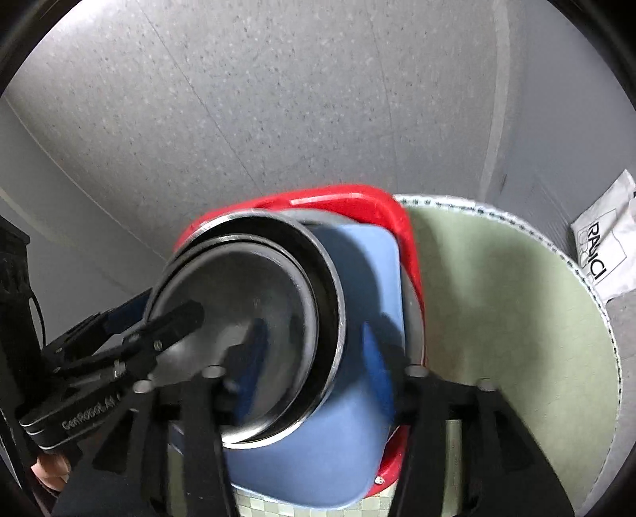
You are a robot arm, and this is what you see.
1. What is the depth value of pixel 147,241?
Approximately 1049mm.
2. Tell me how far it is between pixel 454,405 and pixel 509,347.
Approximately 149mm.
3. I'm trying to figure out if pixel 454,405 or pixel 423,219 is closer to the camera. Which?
Pixel 454,405.
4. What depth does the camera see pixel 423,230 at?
Approximately 227mm.
